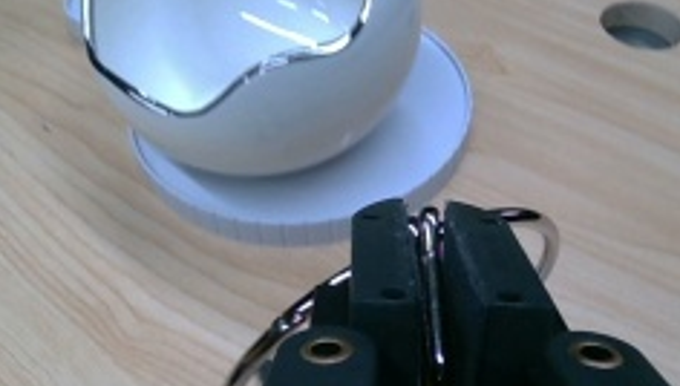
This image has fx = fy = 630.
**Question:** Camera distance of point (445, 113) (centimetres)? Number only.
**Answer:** 30.4

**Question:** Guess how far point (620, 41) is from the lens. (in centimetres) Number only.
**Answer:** 38.0

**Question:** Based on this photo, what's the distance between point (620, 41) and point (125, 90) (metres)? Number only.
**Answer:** 0.295

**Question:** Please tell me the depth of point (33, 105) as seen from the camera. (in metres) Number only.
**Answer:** 0.342

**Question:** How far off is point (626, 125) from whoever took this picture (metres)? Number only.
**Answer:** 0.315

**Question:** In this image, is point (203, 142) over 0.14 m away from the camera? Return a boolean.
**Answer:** true

